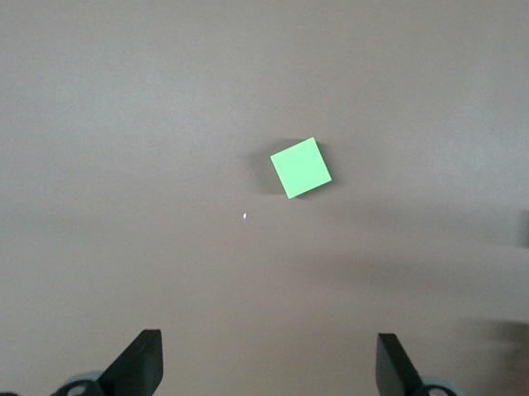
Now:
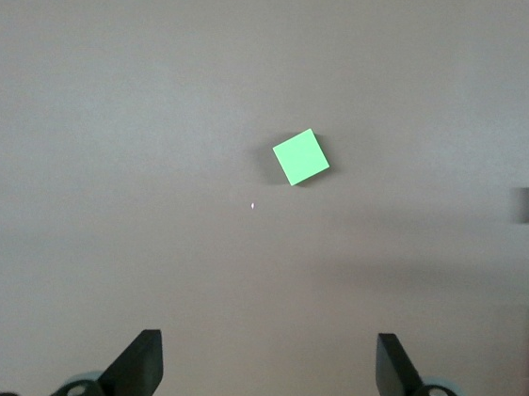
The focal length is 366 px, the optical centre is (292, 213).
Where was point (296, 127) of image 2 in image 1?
[296, 133]
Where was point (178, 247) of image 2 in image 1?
[161, 257]
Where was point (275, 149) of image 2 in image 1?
[273, 157]
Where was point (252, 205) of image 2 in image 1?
[244, 215]
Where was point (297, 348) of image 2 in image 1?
[286, 369]
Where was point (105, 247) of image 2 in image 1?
[81, 254]
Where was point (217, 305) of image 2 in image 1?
[202, 320]
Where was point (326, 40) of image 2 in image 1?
[333, 40]
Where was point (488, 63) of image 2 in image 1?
[506, 76]
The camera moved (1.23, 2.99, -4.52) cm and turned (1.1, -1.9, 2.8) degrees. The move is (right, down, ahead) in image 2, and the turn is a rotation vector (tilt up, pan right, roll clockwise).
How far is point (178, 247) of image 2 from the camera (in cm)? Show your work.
Same point in image 1: (161, 257)
Lens distortion: small
Without the rotation = (161, 257) rotated by (-1.1, 1.9, -2.8) degrees = (177, 270)
Parallax in y = 270 - 247 = 23 px
Pixels from centre = 270 - 213 = 57 px
Depth = (focal length * move down - pixels from centre * move ahead) / parallax = (366 * 2.99 - 57 * (-4.52)) / 23 = (1094.34 - (-257.64)) / 23 = 1351.98 / 23 = 58.8 cm
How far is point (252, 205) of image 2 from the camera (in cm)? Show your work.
Same point in image 1: (244, 215)
Lens distortion: small
Without the rotation = (244, 215) rotated by (-1.1, 1.9, -2.8) degrees = (257, 224)
Parallax in y = 224 - 205 = 19 px
Pixels from centre = 224 - 213 = 11 px
Depth = (focal length * move down - pixels from centre * move ahead) / parallax = (366 * 2.99 - 11 * (-4.52)) / 19 = (1094.34 - (-49.72)) / 19 = 1144.06 / 19 = 60.2 cm
